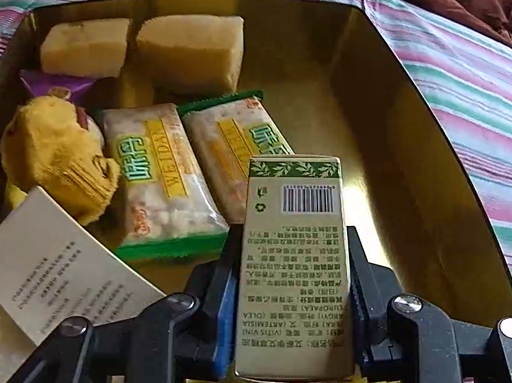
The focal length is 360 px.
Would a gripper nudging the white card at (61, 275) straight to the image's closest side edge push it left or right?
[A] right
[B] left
B

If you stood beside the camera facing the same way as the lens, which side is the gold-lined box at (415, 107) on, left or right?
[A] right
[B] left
A

